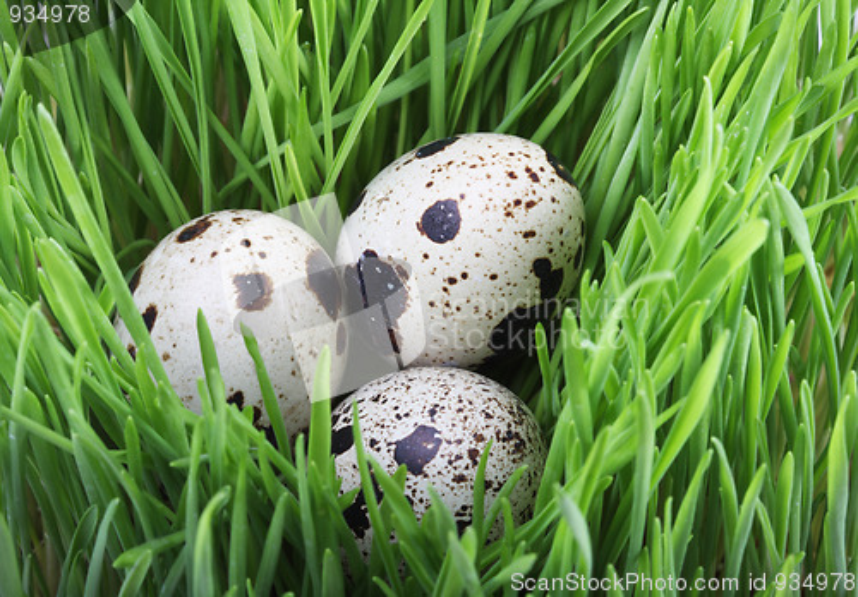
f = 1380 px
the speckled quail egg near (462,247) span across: 2.7 centimeters
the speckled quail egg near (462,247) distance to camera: 16.0 centimeters
